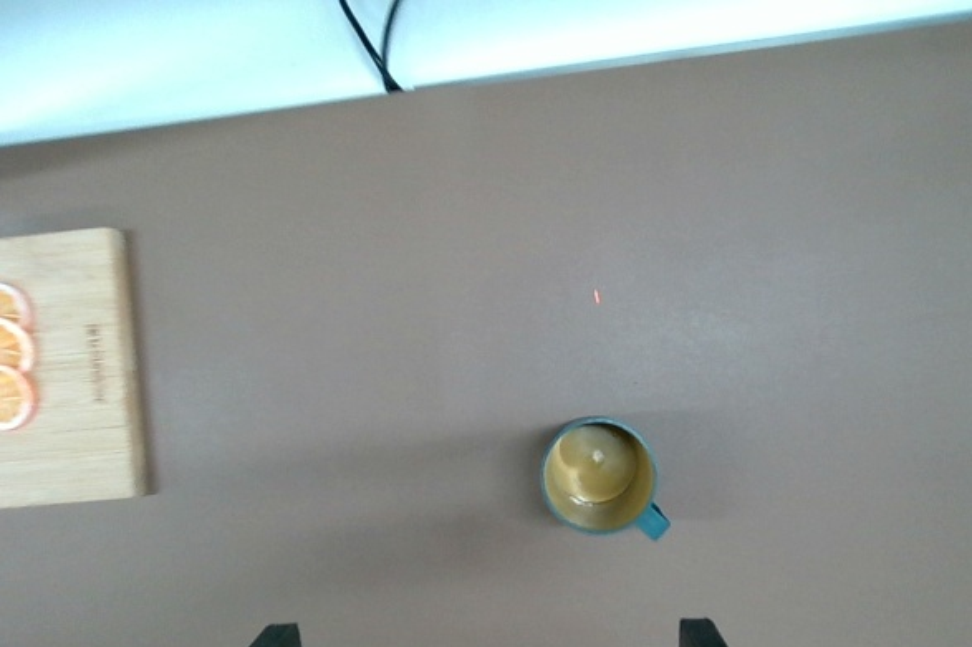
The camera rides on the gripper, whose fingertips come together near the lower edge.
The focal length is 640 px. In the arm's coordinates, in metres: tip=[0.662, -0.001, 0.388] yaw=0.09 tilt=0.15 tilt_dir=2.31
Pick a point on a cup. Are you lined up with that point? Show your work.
Cup: pixel (598, 464)
Where the gripper would land: (557, 471)
Error right in the picture ≈ 0.035 m
Error up in the picture ≈ 0.006 m
Picture right, in the arm's axes = (cos(yaw), sin(yaw)) = (cos(0.09), sin(0.09)) = (0.996, 0.090)
Picture up, in the arm's axes = (-sin(yaw), cos(yaw)) = (-0.090, 0.996)
Move = error right × picture right + error up × picture up = 0.035 × (0.996, 0.090) + 0.006 × (-0.090, 0.996) = (0.034, 0.009) m
Target = tip + move = (0.662, -0.001) + (0.034, 0.009) = (0.696, 0.008) m
Distance to move = √(0.034² + 0.009²) = 0.035 m
Lined up (within 0.02 m)? 0.035 ≥ 0.02, so no
